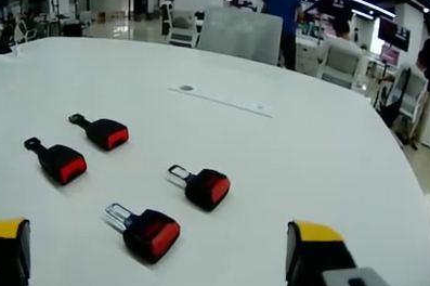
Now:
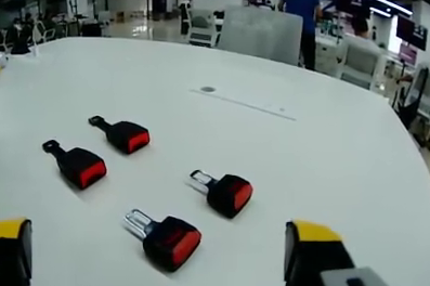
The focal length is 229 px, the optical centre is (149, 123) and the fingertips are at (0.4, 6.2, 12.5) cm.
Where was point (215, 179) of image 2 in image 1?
[192, 173]
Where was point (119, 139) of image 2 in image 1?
[99, 136]
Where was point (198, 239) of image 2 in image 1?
[177, 232]
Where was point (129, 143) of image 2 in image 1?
[108, 140]
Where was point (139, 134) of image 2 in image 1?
[118, 132]
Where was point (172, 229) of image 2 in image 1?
[151, 221]
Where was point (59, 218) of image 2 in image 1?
[41, 213]
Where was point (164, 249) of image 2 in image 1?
[144, 241]
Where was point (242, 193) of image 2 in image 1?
[219, 187]
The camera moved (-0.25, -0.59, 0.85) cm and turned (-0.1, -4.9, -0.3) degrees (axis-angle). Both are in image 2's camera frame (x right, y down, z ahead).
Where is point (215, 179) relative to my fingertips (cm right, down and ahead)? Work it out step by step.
In image 1: (192, 173)
Lens distortion: small
Corrected for the turn = (192, 173) rotated by (0.1, 4.9, 0.3) degrees = (212, 174)
Disparity in y = 174 - 179 = -5 px, too small to triangulate
Depth ~ 30.0 cm
Right of the camera ~ 9.0 cm
Down from the camera ~ 7.6 cm
From the fingertips = (right, down, depth) - fingertips = (9.0, 7.6, 30.0) - (0.4, 6.2, 12.5) = (8.6, 1.4, 17.5) cm
Would the fingertips close on that exact spot? no
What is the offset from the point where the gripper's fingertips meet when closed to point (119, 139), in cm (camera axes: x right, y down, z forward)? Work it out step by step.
In image 1: (99, 136)
Lens distortion: small
Corrected for the turn = (99, 136) rotated by (0.1, 4.9, 0.3) degrees = (119, 135)
Disparity in y = 135 - 139 = -4 px, too small to triangulate
Depth ~ 37.4 cm
Right of the camera = (x - centre x) * depth / focal length = (119 - 149) * 37.4 / 229 = -4.9 cm
Down from the camera = (y - centre y) * depth / focal length = (139 - 123) * 37.4 / 229 = 2.6 cm
From the fingertips = (right, down, depth) - fingertips = (-4.9, 2.6, 37.4) - (0.4, 6.2, 12.5) = (-5.3, -3.6, 24.9) cm
Would the fingertips close on that exact spot? no
